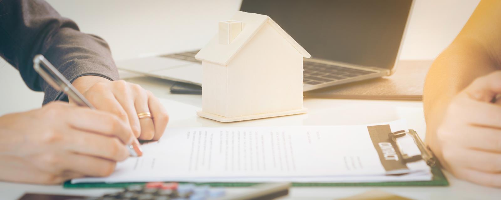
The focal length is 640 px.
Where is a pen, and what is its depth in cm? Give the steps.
Pixel: (71, 92)
Opposite edges: (34, 58), (141, 154)
Apparent size = √((141 - 34)² + (154 - 58)²) = 144 px
True size ≈ 10.6 cm
Depth = focal length × true size / apparent size = 640 × 10.6 / 144 = 47.1 cm
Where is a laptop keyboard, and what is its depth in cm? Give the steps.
Pixel: (308, 73)
Opposite edges: (164, 55), (373, 73)
Apparent size = √((373 - 164)² + (73 - 55)²) = 210 px
True size ≈ 26.4 cm
Depth = focal length × true size / apparent size = 640 × 26.4 / 210 = 80.5 cm
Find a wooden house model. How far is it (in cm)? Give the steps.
Pixel: (251, 71)
Opposite edges: (221, 121), (278, 25)
Apparent size = √((278 - 221)² + (121 - 25)²) = 112 px
True size ≈ 10.8 cm
Depth = focal length × true size / apparent size = 640 × 10.8 / 112 = 61.7 cm
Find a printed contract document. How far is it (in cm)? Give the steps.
Pixel: (269, 156)
Opposite edges: (71, 181), (417, 153)
Apparent size = √((417 - 71)² + (181 - 153)²) = 347 px
True size ≈ 27.7 cm
Depth = focal length × true size / apparent size = 640 × 27.7 / 347 = 51.1 cm
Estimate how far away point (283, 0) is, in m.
0.989
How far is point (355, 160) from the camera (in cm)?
50.6
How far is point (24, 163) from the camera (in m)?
0.475
